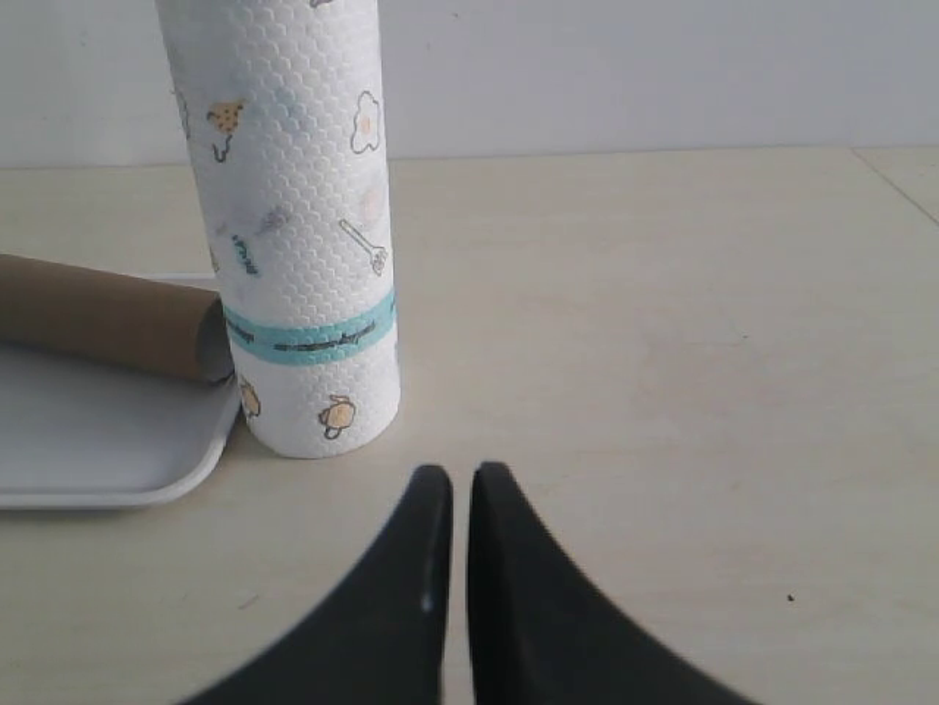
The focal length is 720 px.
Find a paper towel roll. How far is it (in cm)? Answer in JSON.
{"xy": [275, 77], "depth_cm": 26.3}
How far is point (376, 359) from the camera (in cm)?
35.6
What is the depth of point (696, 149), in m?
0.687
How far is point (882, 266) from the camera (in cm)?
51.4
